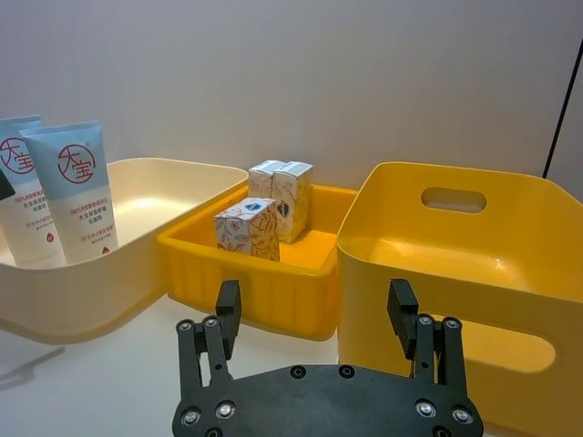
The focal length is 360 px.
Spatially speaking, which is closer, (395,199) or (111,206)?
(111,206)

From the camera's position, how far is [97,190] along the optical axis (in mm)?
362

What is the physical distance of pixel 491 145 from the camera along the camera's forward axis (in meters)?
0.43

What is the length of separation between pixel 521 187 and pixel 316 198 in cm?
26.0

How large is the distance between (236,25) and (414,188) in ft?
1.09

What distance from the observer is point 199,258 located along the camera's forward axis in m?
0.33

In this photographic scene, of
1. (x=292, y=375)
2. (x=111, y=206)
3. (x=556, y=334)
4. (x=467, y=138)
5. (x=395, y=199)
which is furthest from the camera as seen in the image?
(x=395, y=199)

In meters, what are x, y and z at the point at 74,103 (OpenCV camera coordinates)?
(-0.401, -0.211, 0.650)

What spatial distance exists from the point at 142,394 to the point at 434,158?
0.41 metres

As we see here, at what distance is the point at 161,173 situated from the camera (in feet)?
2.04

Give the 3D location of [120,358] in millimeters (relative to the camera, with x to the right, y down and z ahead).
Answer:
(-146, 119, 302)

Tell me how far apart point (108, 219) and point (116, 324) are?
0.11 meters

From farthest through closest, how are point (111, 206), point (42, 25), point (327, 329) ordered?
point (42, 25)
point (111, 206)
point (327, 329)

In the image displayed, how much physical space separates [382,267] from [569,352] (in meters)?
0.11

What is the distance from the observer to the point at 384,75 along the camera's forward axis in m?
0.45

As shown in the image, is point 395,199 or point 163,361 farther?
point 395,199

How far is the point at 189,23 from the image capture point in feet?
1.70

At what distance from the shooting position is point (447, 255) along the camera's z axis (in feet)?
1.57

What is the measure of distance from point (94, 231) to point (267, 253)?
17.6 cm

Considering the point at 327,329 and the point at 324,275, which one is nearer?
the point at 324,275

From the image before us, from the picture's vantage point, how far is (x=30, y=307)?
0.30 meters

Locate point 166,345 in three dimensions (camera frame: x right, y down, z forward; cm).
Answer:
(-11.3, 11.4, 31.8)

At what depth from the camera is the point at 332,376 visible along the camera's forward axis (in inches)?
4.65
